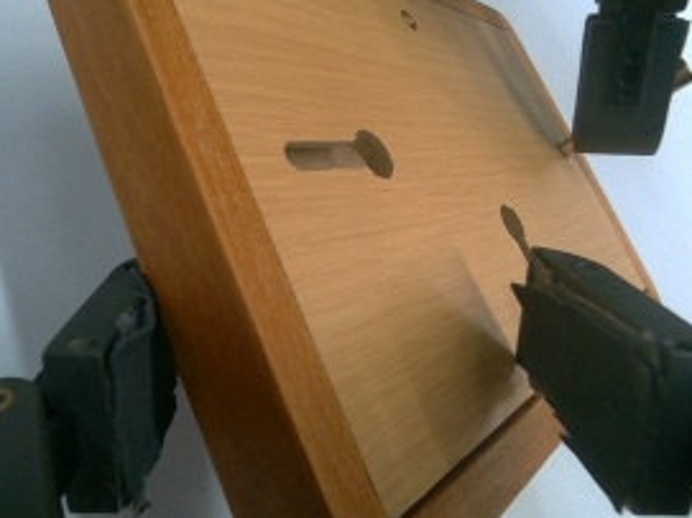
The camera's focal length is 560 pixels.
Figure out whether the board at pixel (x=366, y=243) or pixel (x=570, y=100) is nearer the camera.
board at pixel (x=366, y=243)
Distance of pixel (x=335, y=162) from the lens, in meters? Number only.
0.091
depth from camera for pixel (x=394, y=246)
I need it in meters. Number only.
0.091
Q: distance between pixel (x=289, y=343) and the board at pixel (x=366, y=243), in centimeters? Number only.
2.6
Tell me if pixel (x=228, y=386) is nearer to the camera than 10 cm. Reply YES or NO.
YES
